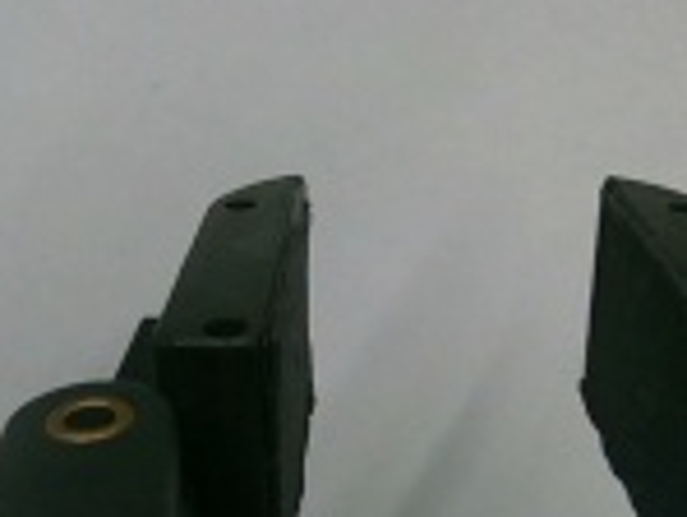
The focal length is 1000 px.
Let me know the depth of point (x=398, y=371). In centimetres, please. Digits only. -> 15.4
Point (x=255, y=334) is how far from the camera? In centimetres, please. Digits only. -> 8.0
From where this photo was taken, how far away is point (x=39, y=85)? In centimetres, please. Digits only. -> 17.7
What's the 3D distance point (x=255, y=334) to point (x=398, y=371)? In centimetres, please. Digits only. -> 7.6
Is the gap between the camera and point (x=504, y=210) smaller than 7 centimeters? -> No
